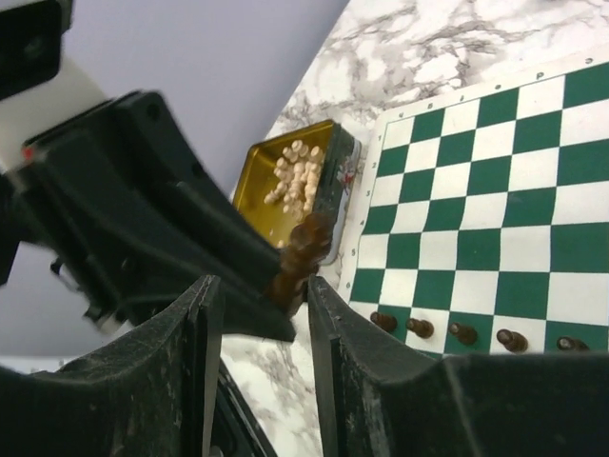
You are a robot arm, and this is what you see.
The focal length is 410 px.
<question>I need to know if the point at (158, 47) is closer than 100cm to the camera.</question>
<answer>yes</answer>
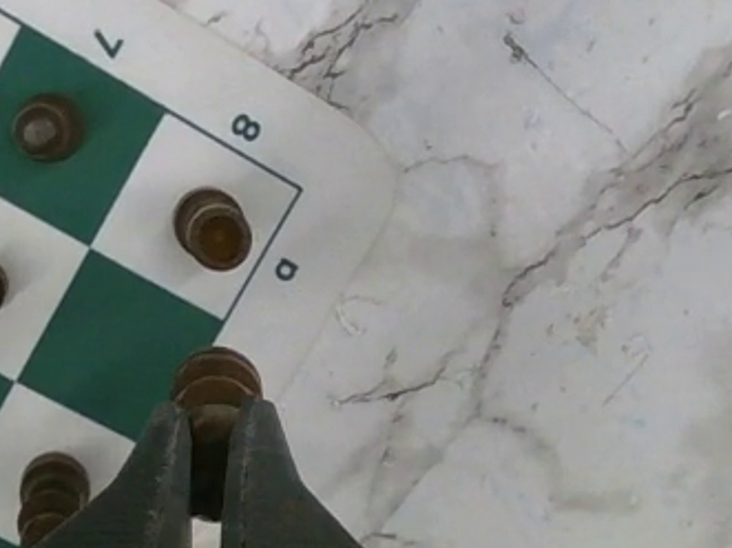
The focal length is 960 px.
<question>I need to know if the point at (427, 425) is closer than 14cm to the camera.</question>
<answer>no</answer>
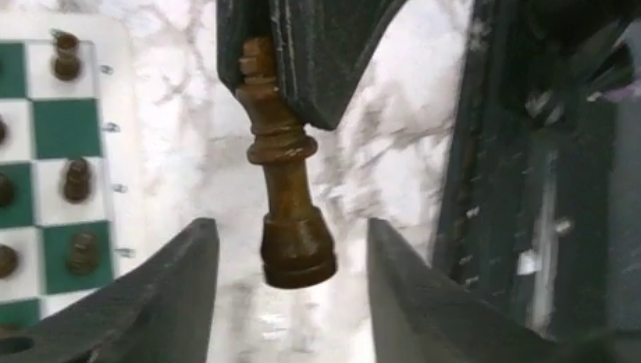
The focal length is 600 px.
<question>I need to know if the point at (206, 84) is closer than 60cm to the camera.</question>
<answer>yes</answer>
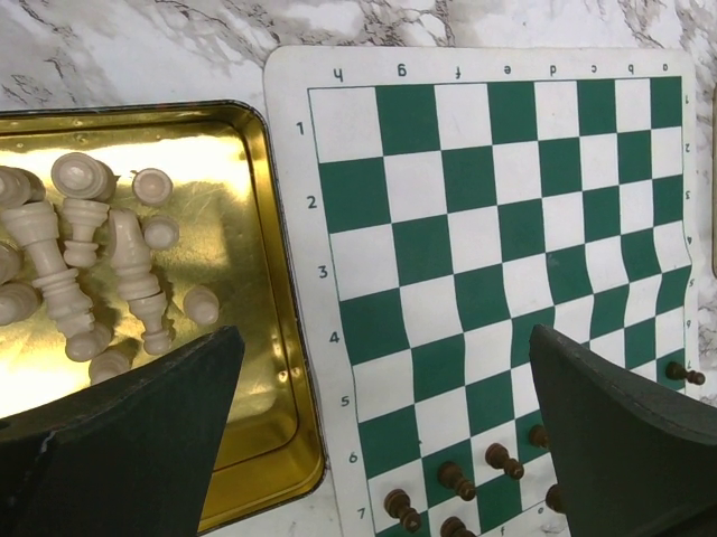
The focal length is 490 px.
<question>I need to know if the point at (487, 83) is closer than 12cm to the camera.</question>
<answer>no</answer>
